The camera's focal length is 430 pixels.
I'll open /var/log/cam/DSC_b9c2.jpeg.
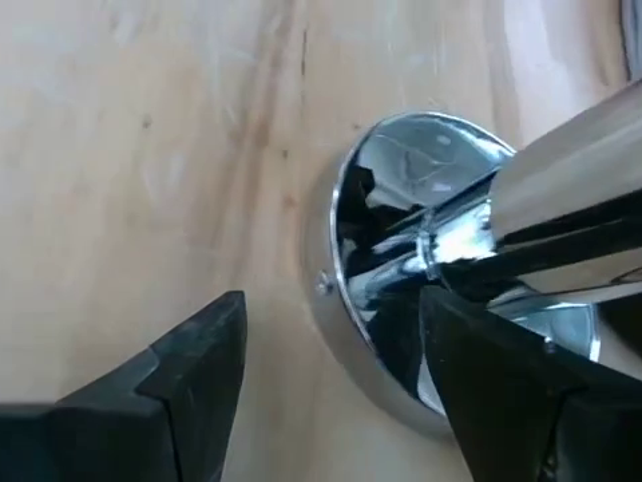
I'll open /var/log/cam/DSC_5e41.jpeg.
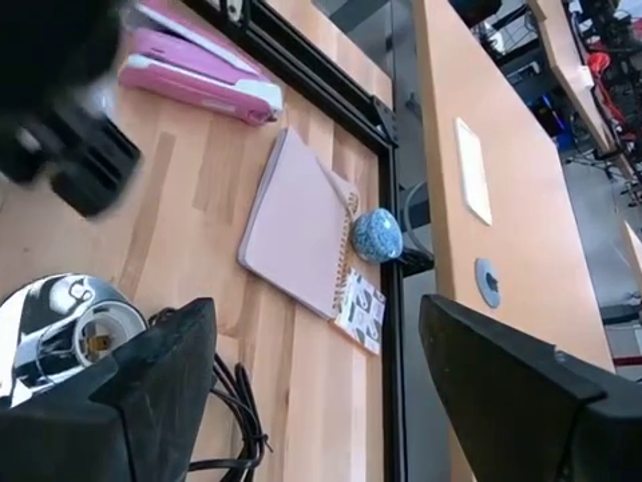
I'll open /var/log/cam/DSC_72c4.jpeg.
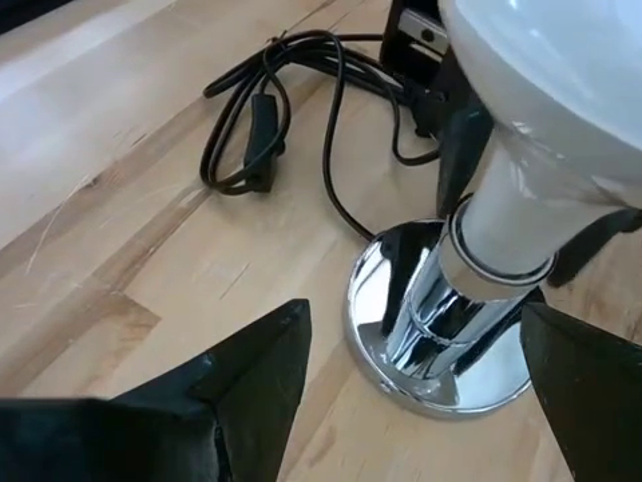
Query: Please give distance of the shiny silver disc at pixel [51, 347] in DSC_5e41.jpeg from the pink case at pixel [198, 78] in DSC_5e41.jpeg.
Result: 9.8 inches
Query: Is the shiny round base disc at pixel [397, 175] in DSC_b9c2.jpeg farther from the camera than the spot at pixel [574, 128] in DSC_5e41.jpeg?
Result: no
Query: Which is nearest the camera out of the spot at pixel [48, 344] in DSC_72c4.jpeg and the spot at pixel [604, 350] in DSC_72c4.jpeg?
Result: the spot at pixel [604, 350] in DSC_72c4.jpeg
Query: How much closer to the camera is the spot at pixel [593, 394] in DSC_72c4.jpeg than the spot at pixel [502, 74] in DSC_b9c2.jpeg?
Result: 5.0 inches
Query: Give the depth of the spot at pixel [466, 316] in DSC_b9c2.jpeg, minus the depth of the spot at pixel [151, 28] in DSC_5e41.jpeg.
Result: -10.6 inches
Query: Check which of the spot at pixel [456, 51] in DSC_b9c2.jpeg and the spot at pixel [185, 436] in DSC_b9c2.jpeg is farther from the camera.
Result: the spot at pixel [456, 51] in DSC_b9c2.jpeg
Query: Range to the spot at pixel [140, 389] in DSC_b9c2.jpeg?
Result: 2.3 inches
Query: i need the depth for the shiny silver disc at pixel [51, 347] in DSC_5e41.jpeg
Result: 9.8 inches
